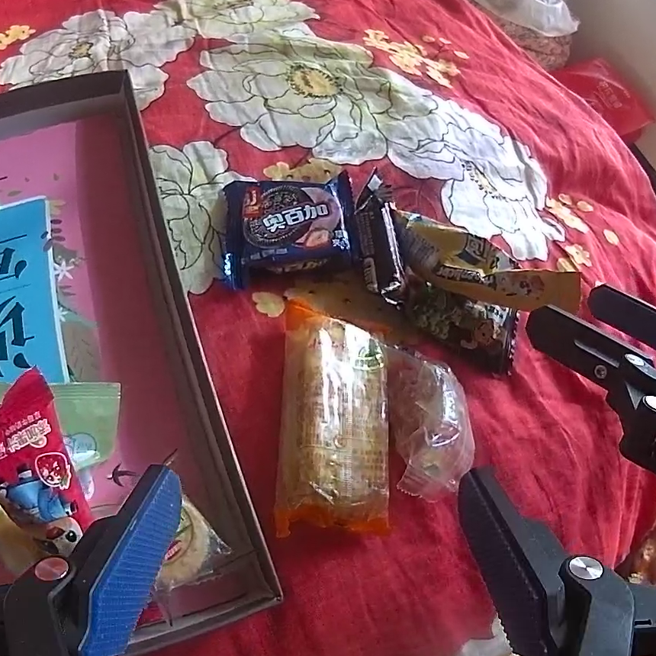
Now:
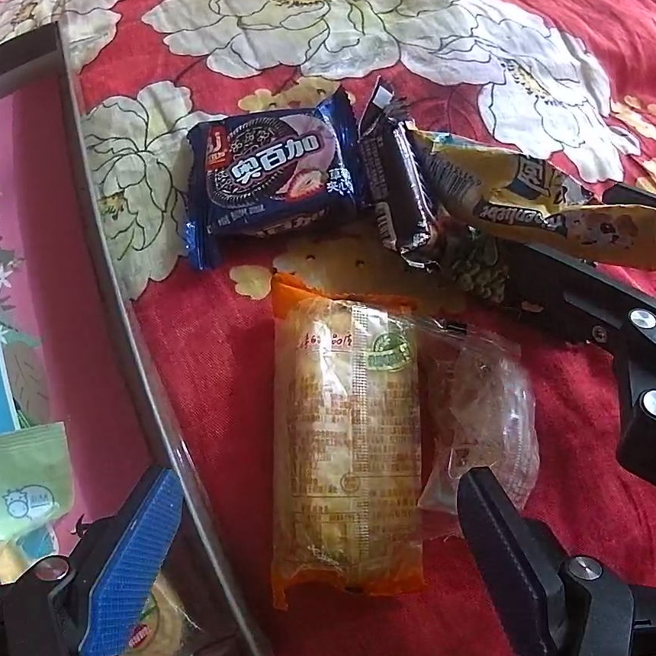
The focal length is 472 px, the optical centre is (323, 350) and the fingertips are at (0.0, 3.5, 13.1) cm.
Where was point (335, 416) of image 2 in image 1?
[331, 395]
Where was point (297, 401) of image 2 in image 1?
[305, 383]
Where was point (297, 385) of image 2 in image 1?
[305, 373]
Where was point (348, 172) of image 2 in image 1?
[347, 233]
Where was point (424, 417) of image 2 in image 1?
[390, 408]
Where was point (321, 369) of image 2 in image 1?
[323, 363]
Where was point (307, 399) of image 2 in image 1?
[313, 381]
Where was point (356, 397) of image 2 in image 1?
[346, 384]
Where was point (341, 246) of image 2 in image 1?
[334, 287]
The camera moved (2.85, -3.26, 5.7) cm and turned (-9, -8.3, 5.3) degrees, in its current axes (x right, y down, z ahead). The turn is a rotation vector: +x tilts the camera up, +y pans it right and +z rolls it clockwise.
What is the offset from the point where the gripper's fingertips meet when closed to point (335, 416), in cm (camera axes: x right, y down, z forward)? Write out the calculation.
In image 1: (331, 395)
Lens distortion: small
With the camera's turn undone = (331, 395) rotated by (9, 8.3, -5.3) degrees = (401, 317)
Disparity in y = 317 - 416 = -99 px
Pixels from centre = 317 - 350 = -33 px
Depth = (focal length × move down - pixels from centre × move ahead) / disparity = (472 × (-3.26) - (-33) × 5.7) / (-99) = (-1538.72 - (-188.1)) / (-99) = -1350.62 / (-99) = 13.6 cm
Right of the camera = (x - centre x) × depth / focal length = (335 - 323) × 13.6 / 472 = 0.3 cm
Down from the camera = (y - centre y) × depth / focal length = (416 - 350) × 13.6 / 472 = 1.9 cm
Offset = (right, down, depth) - fingertips = (0.3, 1.9, 13.6) - (0.0, 3.5, 13.1) = (0.3, -1.6, 0.5) cm
Between the fingers? maybe
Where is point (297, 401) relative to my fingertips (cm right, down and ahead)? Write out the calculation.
In image 1: (305, 383)
Lens distortion: small
With the camera's turn undone = (305, 383) rotated by (9, 8.3, -5.3) degrees = (373, 307)
Disparity in y = 307 - 401 = -94 px
Pixels from centre = 307 - 350 = -43 px
Depth = (focal length × move down - pixels from centre × move ahead) / disparity = (472 × (-3.26) - (-43) × 5.7) / (-94) = (-1538.72 - (-245.1)) / (-94) = -1293.62 / (-94) = 13.8 cm
Right of the camera = (x - centre x) × depth / focal length = (297 - 323) × 13.8 / 472 = -0.8 cm
Down from the camera = (y - centre y) × depth / focal length = (401 - 350) × 13.8 / 472 = 1.5 cm
Offset = (right, down, depth) - fingertips = (-0.8, 1.5, 13.8) - (0.0, 3.5, 13.1) = (-0.8, -2.0, 0.7) cm
Between the fingers? maybe
